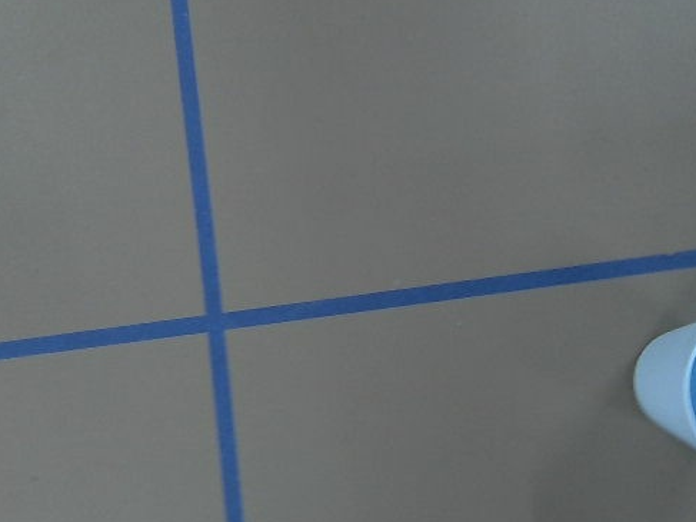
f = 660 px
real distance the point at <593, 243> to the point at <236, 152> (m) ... 0.22
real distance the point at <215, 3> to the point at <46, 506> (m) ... 0.31
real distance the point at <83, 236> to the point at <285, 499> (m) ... 0.19
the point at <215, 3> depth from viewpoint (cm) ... 41
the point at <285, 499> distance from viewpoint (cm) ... 38
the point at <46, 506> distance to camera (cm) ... 38
